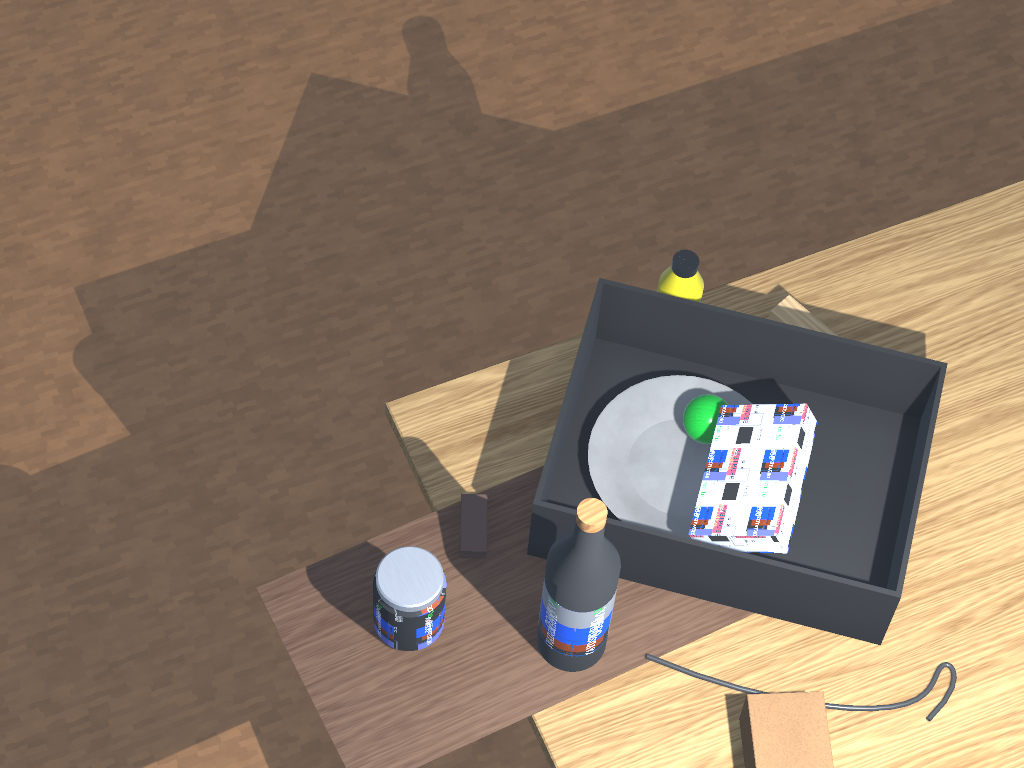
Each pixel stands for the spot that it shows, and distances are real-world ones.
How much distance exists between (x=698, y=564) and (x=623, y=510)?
0.434 feet

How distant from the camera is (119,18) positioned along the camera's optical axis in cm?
403.4

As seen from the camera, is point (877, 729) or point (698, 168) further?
point (698, 168)

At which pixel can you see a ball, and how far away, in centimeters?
(702, 417), 268.9 centimeters

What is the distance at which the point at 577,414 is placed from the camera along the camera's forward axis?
2748 millimetres

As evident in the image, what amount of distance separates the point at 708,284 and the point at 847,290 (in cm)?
96.4

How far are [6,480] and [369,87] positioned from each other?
3.003 feet

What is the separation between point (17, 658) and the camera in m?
3.43

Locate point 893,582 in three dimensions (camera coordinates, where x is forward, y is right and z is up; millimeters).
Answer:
(2582, 411, -214)

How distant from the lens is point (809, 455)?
2634 millimetres

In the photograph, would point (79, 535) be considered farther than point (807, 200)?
No

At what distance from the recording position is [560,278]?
12.494 ft

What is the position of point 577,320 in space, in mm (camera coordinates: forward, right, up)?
(3769, 103, 100)

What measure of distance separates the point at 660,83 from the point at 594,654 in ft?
5.45

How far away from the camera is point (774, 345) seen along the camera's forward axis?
106.97 inches

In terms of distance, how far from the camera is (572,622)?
2481 mm

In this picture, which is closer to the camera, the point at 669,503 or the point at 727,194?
the point at 669,503

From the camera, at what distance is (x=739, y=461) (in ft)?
8.61
